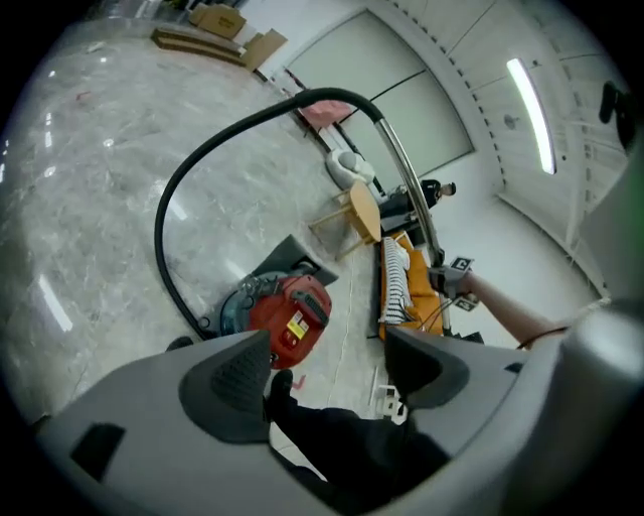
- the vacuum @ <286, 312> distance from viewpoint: 0.38 metres
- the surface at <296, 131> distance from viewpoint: 1.95 metres
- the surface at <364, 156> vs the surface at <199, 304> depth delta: 2.09 metres
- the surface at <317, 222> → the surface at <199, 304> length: 1.03 metres
